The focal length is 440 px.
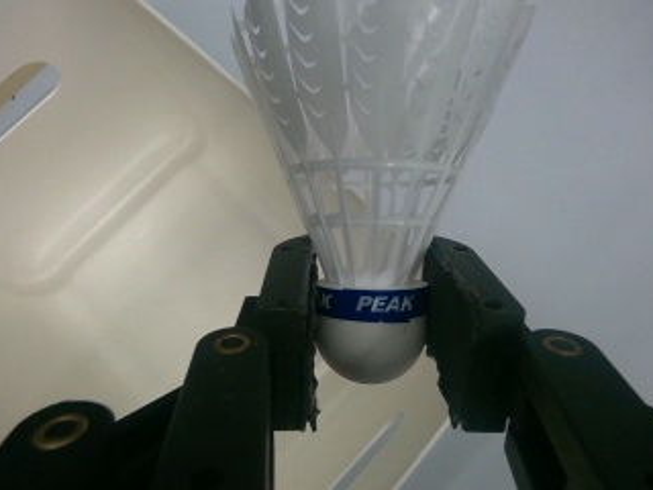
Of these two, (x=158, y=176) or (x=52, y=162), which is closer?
(x=52, y=162)

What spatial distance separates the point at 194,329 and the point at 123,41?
18.1cm

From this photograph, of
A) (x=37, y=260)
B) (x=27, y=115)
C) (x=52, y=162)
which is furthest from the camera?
(x=37, y=260)

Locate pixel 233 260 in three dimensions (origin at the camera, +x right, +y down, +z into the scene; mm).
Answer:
(-65, 11, 311)

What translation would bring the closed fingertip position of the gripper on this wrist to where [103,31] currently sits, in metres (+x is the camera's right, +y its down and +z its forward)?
(-0.128, -0.120, 0.119)

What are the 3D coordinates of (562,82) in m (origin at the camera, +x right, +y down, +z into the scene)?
(0.176, -0.121, 0.326)

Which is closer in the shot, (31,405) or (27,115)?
(27,115)

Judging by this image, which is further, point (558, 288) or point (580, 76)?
point (580, 76)

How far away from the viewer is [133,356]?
30.2 centimetres

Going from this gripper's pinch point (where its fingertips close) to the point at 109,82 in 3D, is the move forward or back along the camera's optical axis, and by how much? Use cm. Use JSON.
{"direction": "forward", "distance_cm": 15.0}

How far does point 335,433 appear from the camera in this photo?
28.8cm

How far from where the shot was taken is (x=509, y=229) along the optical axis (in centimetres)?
31.0

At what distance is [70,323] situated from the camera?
0.997 feet

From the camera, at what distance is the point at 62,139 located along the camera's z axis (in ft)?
0.893

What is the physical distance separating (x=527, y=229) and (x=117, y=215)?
0.292 metres

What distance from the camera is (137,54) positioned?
0.250 metres

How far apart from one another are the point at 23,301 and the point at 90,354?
58 mm

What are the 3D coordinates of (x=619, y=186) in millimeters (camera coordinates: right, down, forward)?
(207, -41, 309)

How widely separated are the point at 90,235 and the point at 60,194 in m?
0.035

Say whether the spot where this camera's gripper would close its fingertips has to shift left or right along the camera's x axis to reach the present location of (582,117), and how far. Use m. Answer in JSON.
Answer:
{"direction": "right", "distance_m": 0.177}

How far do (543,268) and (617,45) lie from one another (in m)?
0.181

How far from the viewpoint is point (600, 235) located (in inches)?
12.00

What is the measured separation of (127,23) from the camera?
0.213 m

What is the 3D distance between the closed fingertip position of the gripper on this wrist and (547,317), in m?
0.236

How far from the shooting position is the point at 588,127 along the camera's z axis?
31.8cm

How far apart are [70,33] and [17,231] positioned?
137mm

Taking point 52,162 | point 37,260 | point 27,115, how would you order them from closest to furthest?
point 27,115 → point 52,162 → point 37,260
